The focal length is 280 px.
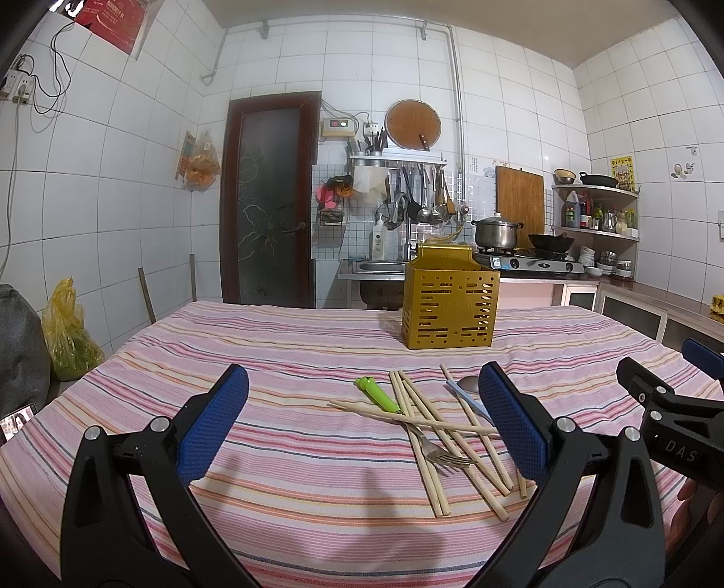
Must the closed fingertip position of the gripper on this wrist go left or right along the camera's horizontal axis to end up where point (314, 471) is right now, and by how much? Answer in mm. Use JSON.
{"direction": "left", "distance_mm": 37}

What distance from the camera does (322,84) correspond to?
1.492 metres

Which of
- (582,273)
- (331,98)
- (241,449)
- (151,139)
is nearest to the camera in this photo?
(241,449)

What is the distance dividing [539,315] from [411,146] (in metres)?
1.404

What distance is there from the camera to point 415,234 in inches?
65.73

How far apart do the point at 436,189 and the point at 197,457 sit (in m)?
1.756

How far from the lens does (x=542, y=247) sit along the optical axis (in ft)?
4.680

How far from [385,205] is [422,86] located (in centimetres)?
93.2

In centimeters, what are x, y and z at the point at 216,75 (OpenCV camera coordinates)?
(-107.4, -157.5, 140.9)

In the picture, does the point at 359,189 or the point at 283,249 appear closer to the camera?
the point at 359,189

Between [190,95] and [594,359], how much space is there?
2.311m

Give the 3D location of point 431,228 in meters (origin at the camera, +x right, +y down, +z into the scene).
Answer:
(0.427, -0.369, 1.670)

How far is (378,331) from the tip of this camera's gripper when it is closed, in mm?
373

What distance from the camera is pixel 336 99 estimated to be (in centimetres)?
152.2

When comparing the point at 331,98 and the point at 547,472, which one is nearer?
the point at 547,472

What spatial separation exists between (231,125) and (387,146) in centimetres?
107.7

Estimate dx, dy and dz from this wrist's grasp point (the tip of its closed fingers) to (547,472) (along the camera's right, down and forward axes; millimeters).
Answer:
(49, 14, -81)

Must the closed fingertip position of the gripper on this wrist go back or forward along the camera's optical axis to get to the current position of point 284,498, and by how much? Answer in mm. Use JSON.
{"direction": "forward", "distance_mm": 23}

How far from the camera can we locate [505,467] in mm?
177

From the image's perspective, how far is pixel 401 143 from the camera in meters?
1.582

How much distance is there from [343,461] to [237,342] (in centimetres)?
29.0

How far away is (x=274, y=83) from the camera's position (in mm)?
1472

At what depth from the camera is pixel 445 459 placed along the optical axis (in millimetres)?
194

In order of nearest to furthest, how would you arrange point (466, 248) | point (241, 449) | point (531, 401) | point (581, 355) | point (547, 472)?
point (547, 472)
point (531, 401)
point (241, 449)
point (581, 355)
point (466, 248)

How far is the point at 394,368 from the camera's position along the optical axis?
368 millimetres

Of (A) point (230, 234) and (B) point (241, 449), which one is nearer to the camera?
(B) point (241, 449)

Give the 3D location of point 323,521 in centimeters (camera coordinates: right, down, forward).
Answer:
(-2.6, 15.5, 13.7)
